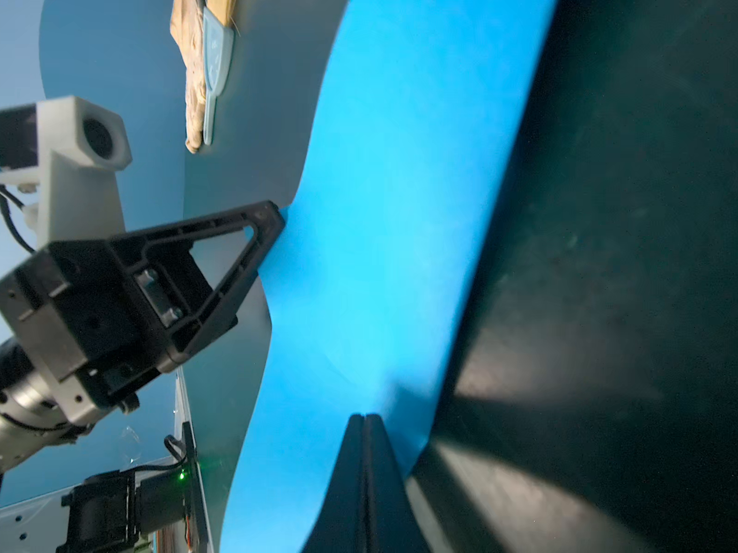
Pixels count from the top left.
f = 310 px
point (459, 64) depth:
2.6 inches
camera-to-point (450, 96) distance:
2.7 inches
deeper object, point (500, 459) vs point (24, 538):
Point (24, 538)
range to point (366, 461):
3.1 inches
